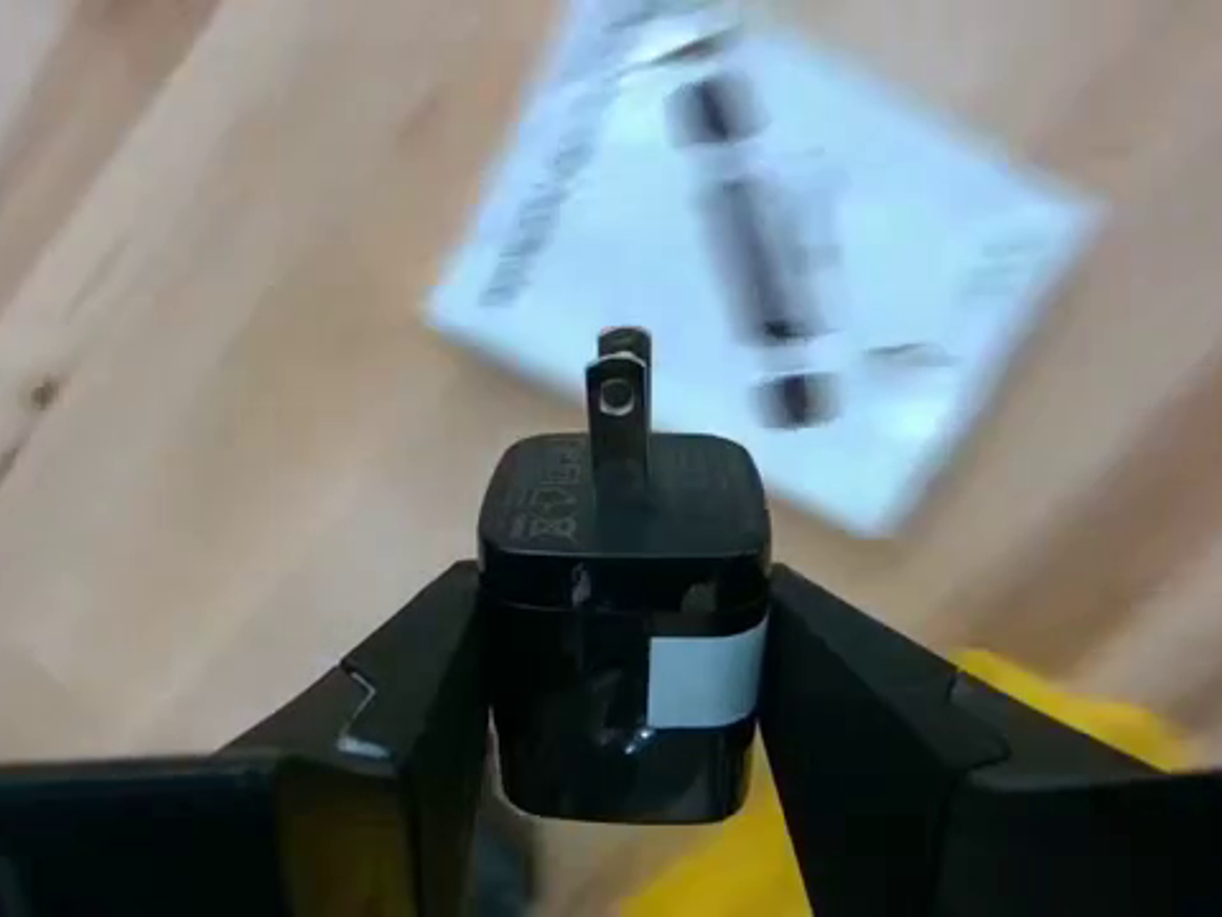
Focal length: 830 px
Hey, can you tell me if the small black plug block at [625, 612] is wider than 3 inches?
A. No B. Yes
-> A
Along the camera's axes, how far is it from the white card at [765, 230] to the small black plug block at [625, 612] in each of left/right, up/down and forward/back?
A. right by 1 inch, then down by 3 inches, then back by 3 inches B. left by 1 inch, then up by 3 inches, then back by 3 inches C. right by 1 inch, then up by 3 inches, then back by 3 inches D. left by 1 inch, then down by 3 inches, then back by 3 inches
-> D
